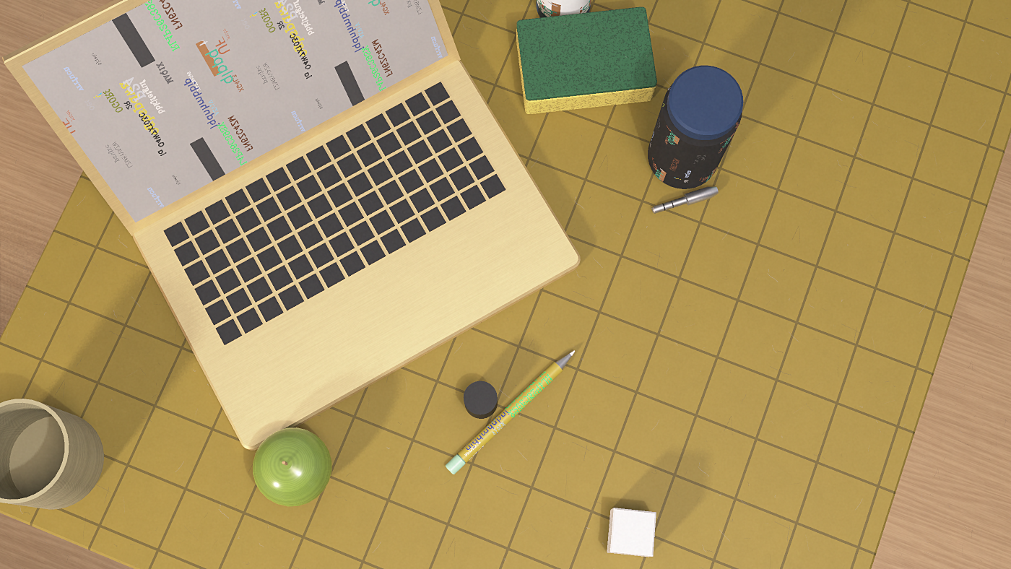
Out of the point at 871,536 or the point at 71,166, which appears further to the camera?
the point at 71,166

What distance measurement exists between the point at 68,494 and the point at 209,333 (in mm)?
163

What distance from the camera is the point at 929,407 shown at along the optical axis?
5.413ft

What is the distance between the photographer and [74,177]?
1.728 metres

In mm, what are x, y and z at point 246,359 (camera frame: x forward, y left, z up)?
(998, 209, -61)

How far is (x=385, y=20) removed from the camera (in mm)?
998

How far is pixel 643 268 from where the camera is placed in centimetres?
102.7

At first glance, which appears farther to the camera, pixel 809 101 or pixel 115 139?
pixel 809 101

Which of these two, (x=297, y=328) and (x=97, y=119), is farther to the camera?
(x=297, y=328)

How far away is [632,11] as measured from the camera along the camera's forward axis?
1.039 meters

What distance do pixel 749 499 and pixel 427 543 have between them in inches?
10.16

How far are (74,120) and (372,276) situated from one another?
0.849 ft

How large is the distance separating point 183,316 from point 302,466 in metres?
0.171

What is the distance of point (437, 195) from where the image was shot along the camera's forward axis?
102.8 cm

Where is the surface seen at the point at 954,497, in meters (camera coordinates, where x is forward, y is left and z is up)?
(1.623, -0.589, -0.279)

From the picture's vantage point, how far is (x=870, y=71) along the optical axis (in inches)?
41.98

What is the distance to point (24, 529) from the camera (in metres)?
1.617
